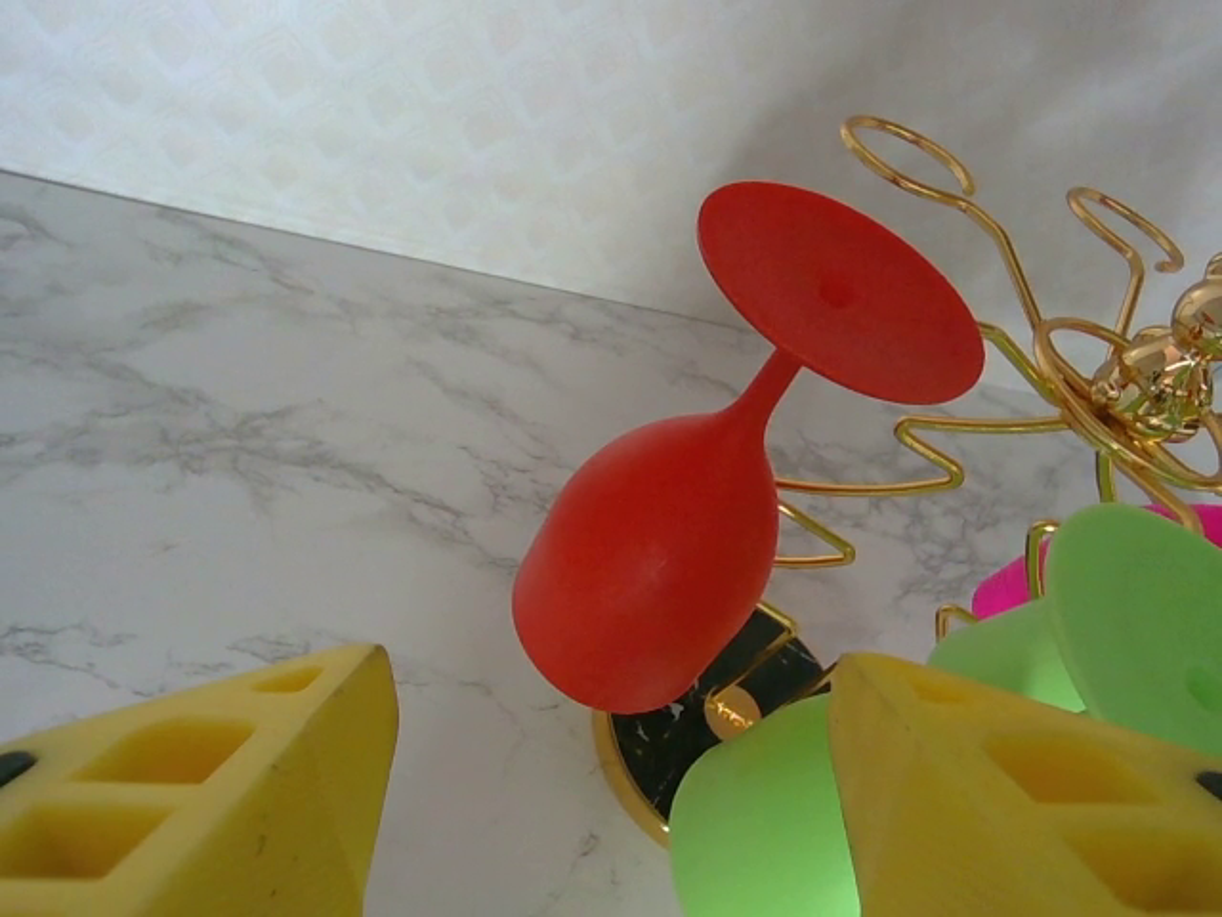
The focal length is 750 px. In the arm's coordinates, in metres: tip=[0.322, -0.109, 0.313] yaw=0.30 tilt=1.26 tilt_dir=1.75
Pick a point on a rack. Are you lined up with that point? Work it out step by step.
Rack: at (1142, 369)
Spot straight below the gripper: below the picture
Gap right in the picture ≈ 0.161 m
Gap up in the picture ≈ 0.123 m
Picture right, in the arm's axes = (cos(yaw), sin(yaw)) = (cos(0.30), sin(0.30)) = (0.955, 0.296)
Picture up, in the arm's axes = (-sin(yaw), cos(yaw)) = (-0.296, 0.955)
Move = gap right * picture right + gap up * picture up = 0.161 * (0.955, 0.296) + 0.123 * (-0.296, 0.955) = (0.117, 0.165) m
New position = tip + move = (0.322, -0.109) + (0.117, 0.165) = (0.439, 0.056) m
Length of the move = sqrt(0.117^2 + 0.165^2) = 0.202 m
Lined up (within 0.02 m)? 0.202 >= 0.02, so no
